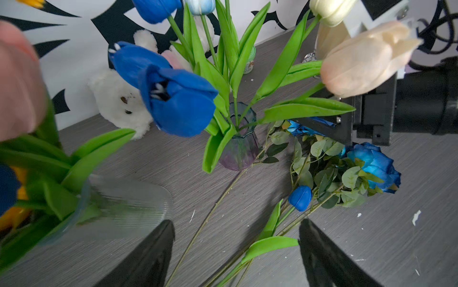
If the wrist camera were aimed at the leaf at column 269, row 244, which way should it pan to aim at the plush toy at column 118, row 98, left or right?
Answer: left
In top-left-origin pixel coordinates, would checking whether the y of the leaf exceeds the y of the plush toy return true?
Answer: yes
Would a person facing the camera see the plush toy to the left of the leaf?
Answer: no
